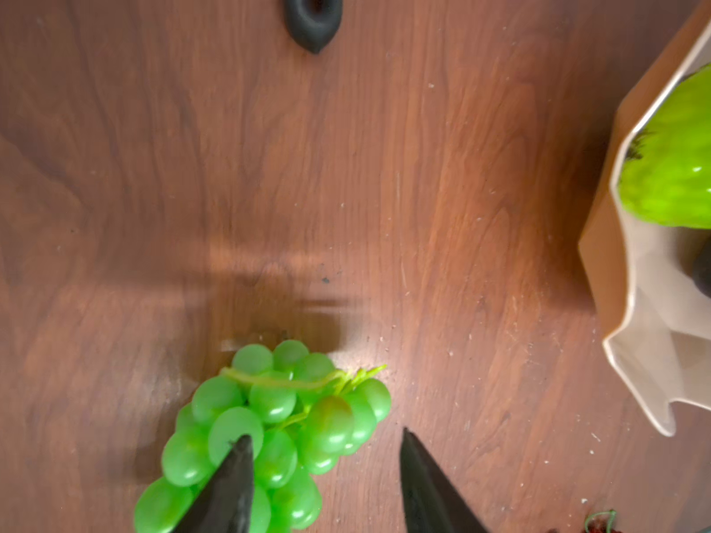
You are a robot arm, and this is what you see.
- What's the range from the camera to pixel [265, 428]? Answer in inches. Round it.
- Close to 4 inches.
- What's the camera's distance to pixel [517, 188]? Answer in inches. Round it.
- Estimated at 7 inches.
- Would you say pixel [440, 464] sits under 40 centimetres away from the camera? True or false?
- true
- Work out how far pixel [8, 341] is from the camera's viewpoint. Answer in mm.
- Depth: 107 millimetres.
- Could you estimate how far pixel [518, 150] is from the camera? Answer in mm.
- Estimated at 184 millimetres.
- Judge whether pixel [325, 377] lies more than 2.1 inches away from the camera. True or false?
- true
